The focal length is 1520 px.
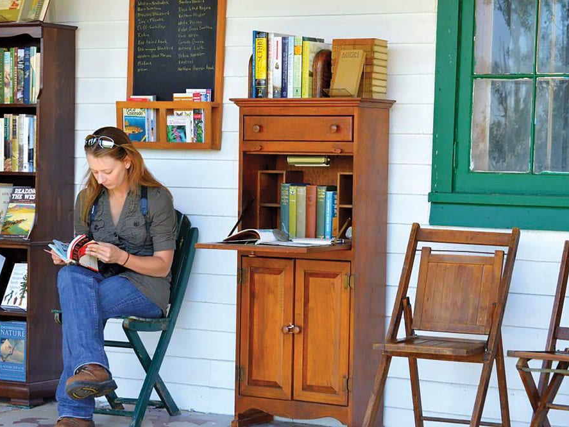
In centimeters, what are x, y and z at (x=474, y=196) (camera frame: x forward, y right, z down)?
(728, 91, -8)

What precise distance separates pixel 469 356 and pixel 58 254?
2056 millimetres

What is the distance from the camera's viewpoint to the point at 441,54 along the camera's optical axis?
289 inches

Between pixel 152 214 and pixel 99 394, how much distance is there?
1.01 m

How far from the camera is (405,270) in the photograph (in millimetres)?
6905

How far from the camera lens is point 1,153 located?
8374 mm

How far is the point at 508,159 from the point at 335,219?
2.88 feet

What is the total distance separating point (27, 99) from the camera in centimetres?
833

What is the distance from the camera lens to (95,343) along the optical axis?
6.97 metres

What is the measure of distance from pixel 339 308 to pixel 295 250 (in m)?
0.63

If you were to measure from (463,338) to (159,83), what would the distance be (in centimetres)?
227

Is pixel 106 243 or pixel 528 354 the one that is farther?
pixel 106 243

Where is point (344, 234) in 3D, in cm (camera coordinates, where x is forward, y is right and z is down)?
(726, 29, 10)

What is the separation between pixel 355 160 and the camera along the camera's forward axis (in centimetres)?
702

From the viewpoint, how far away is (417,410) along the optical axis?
702 cm

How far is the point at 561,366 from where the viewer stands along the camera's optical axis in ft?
21.3

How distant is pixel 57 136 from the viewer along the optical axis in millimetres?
8421

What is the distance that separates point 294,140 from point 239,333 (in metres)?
0.99

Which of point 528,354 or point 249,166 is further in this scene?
point 249,166

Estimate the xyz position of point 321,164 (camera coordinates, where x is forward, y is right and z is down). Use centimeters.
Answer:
(727, 18, -23)
